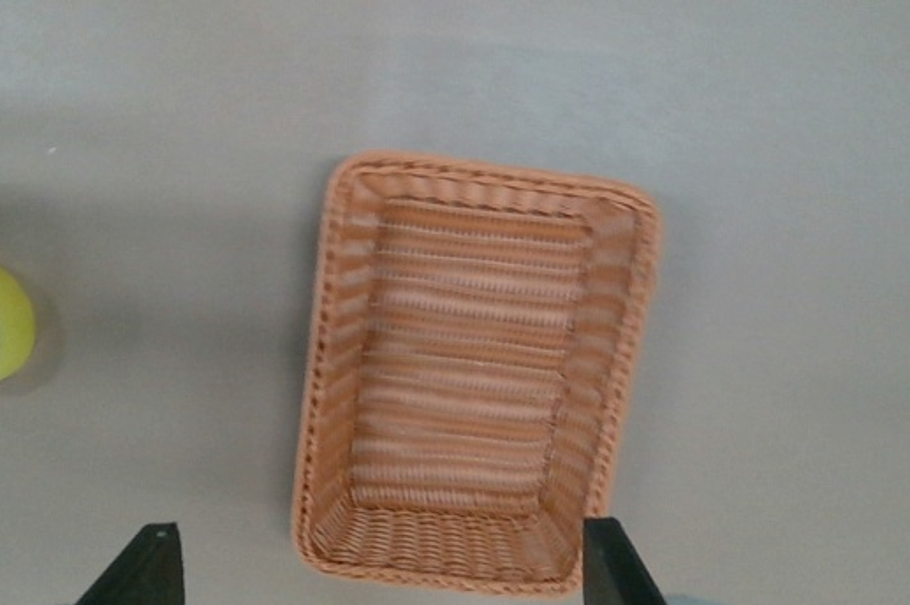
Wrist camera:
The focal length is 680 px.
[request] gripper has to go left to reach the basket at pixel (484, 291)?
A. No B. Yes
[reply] A.
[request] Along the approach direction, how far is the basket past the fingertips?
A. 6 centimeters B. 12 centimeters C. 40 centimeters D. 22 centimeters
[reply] C.
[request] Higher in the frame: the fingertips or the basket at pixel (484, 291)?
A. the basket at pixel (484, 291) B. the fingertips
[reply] A.
